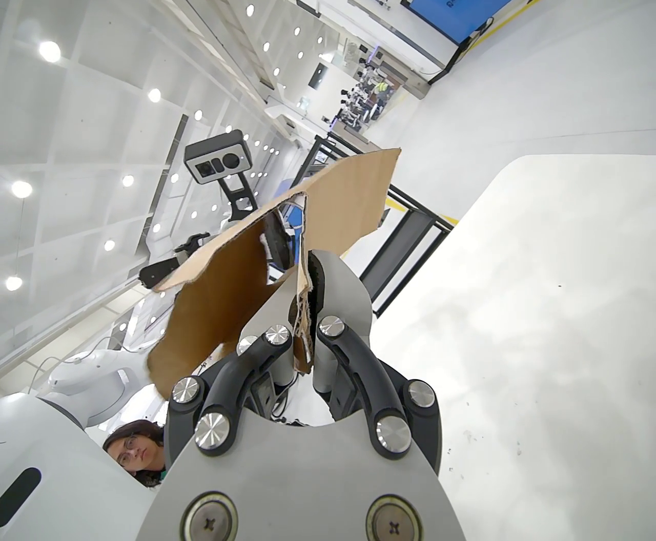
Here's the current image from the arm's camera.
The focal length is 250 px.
1. Find the distance between the surface at <265, 177> and the camera. In m, please.
6.12
2. i need the depth for the surface at <382, 279>
In m, please.
1.23
3. Is the surface at <212, 16> further back in the scene than the surface at <88, 40>?
Yep
4. Let me know the depth of the surface at <97, 230>. In m, please.
3.89
